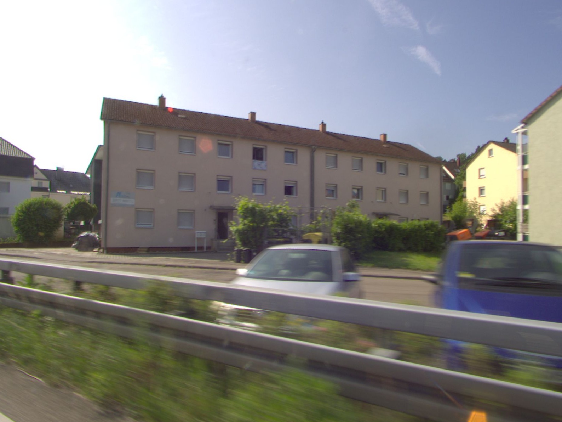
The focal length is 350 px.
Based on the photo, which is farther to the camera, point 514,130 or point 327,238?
point 514,130

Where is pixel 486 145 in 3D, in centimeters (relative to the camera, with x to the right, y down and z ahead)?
(3166, -975, 5405)

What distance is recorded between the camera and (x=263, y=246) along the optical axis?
17711mm

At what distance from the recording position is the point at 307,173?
2997 cm

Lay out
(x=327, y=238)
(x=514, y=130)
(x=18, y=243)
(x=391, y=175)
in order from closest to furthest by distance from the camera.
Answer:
(x=327, y=238) → (x=514, y=130) → (x=18, y=243) → (x=391, y=175)

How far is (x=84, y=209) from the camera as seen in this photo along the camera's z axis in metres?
37.6

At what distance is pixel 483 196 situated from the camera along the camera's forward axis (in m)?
54.5

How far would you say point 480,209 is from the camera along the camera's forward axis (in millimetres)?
55173

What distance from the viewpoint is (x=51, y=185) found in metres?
69.0

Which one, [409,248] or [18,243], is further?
[18,243]

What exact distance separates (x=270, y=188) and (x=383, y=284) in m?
17.3

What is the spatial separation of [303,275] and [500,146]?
56459 millimetres

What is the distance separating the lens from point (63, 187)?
231 ft

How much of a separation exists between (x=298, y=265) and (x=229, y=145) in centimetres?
2259

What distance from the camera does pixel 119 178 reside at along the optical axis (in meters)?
23.5

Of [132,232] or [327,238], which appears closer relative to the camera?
[327,238]

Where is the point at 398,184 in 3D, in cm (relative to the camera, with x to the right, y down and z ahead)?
(1158, -252, 3443)

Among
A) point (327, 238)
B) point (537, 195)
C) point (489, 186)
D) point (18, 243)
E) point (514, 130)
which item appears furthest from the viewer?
point (489, 186)

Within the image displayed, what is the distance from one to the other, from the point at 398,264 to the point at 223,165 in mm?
15572

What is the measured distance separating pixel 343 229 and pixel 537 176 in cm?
1427

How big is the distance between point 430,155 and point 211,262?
100 feet

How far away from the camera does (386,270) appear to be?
1512cm

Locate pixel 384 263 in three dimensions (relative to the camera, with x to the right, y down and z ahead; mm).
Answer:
(4814, 2349, 16171)
